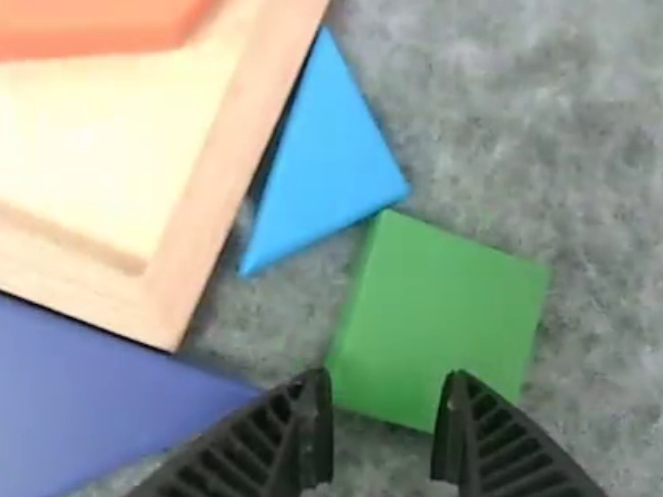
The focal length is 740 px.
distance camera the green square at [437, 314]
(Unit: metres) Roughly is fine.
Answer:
0.13 m.
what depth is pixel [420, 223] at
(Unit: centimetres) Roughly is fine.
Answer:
13 cm.
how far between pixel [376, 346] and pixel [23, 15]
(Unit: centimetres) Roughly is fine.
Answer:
8 cm.
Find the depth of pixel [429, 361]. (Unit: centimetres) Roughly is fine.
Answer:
13 cm.
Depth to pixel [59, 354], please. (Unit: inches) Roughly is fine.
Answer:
5 in.
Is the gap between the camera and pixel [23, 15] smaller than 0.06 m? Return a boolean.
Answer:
False
